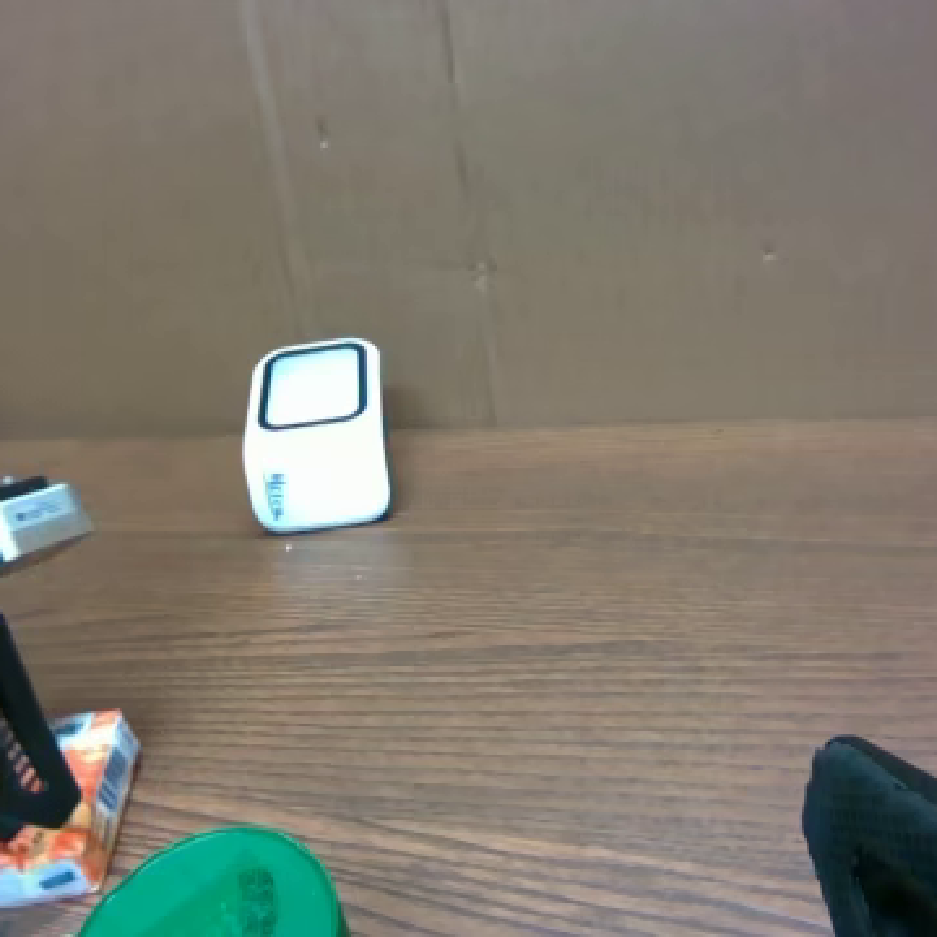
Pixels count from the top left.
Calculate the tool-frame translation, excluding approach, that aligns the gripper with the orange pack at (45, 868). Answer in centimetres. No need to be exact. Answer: 13 centimetres left, 19 centimetres down.
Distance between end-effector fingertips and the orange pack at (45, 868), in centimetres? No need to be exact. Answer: 27 centimetres.
